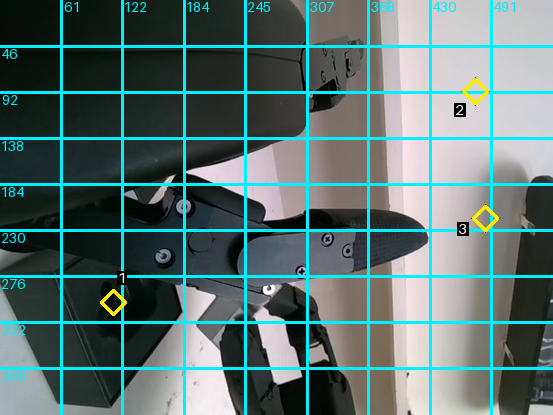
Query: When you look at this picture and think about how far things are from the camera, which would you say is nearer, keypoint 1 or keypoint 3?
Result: keypoint 1
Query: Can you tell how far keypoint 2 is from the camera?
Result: 46.6 cm
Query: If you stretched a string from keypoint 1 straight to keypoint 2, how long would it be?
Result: 50.7 cm
